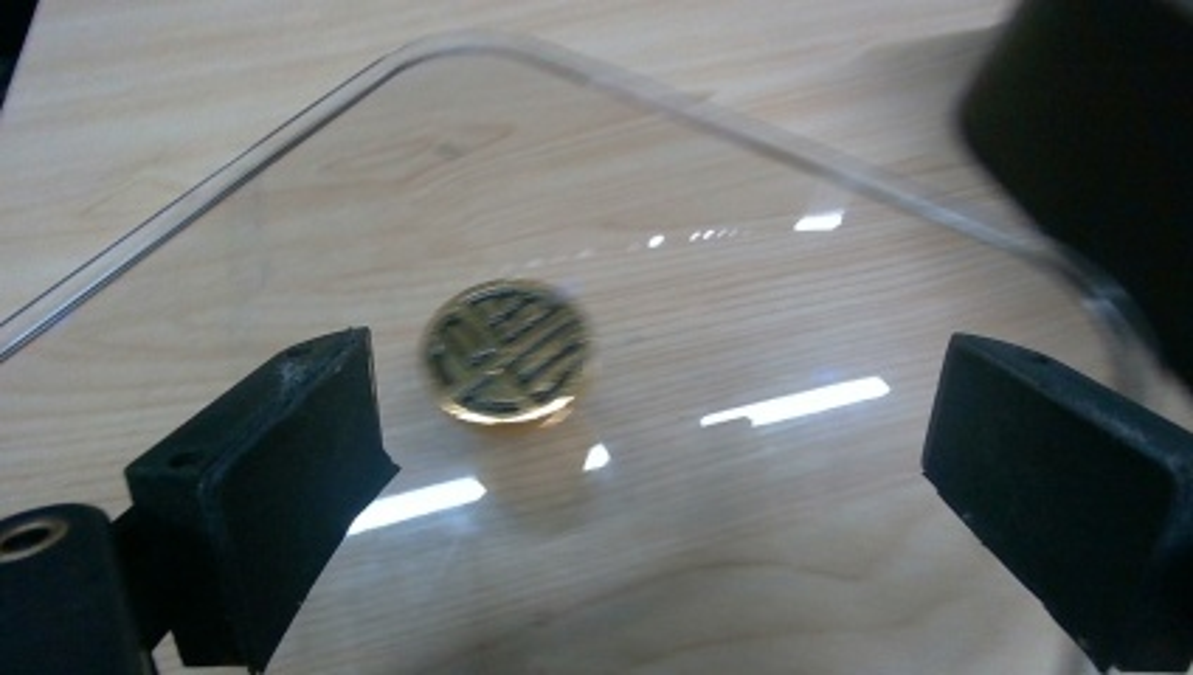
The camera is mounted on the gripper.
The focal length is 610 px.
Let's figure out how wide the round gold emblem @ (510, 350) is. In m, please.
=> 0.032 metres
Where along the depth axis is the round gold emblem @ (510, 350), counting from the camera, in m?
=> 0.118 metres
